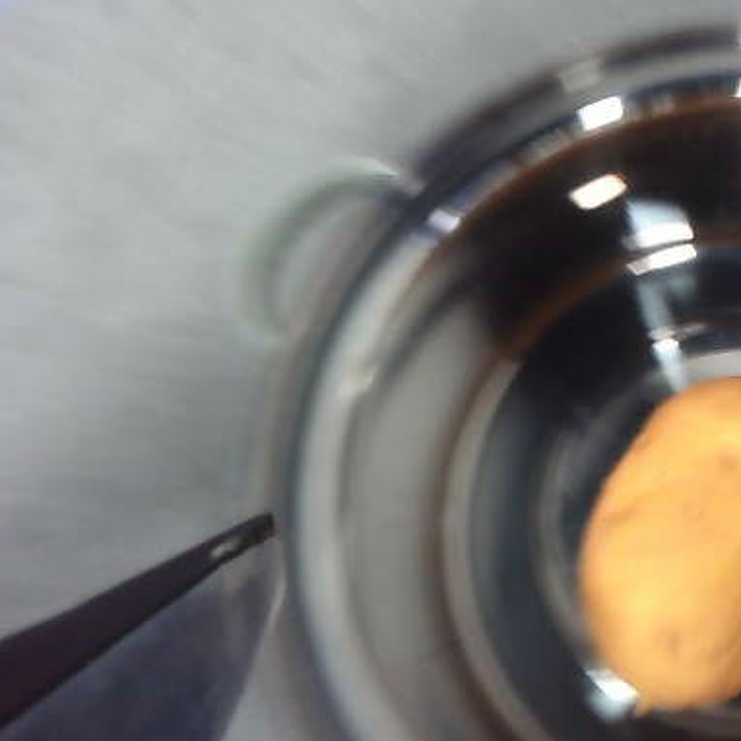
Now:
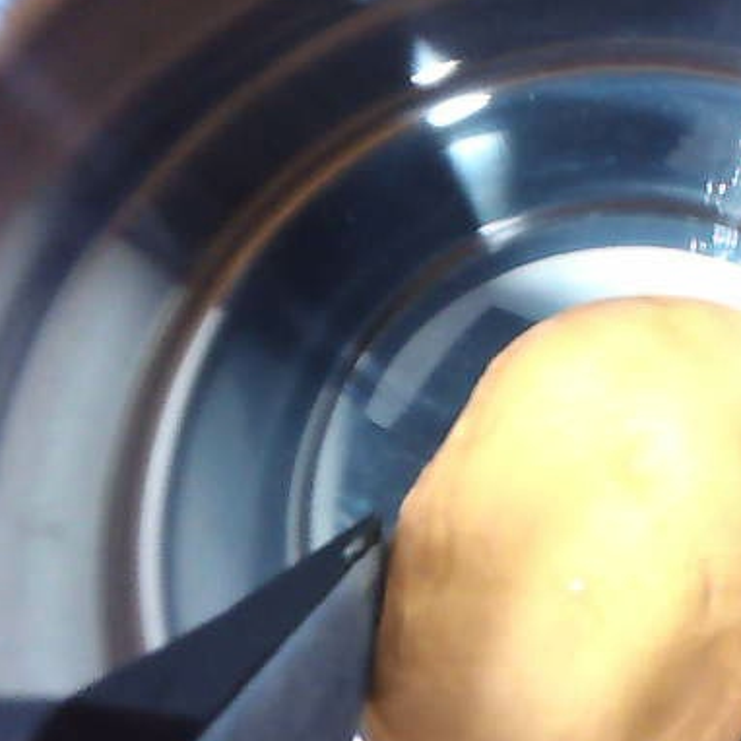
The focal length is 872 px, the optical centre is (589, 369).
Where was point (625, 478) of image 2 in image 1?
[708, 448]
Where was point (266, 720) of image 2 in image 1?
on the gripper
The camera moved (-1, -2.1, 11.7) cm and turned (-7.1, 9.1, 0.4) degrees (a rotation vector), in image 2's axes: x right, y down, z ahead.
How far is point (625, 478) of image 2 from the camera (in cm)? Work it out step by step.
Match in image 1: (708, 448)
Lens distortion: small
Without the rotation = (708, 448) rotated by (7.1, -9.1, -0.4) degrees = (569, 339)
Shift in y = 339 - 478 = -139 px
Pixels from centre = 339 - 369 = -30 px
Depth = (focal length * move down - pixels from centre * move ahead) / shift = (872 * (-2.1) - (-30) * 11.7) / (-139) = (-1831.2 - (-351)) / (-139) = -1480.2 / (-139) = 10.6 cm
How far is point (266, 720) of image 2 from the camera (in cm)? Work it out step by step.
Match in image 1: it moves with the camera, so can't triangulate
Depth by eye ~ 9.2 cm
